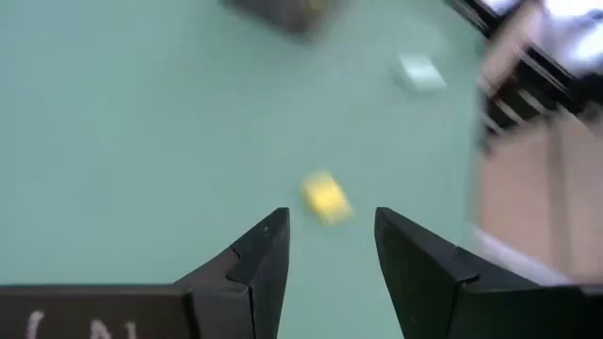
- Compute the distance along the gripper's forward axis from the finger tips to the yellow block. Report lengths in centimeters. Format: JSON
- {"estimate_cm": 15.0}
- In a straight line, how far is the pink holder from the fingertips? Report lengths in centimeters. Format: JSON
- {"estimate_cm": null}
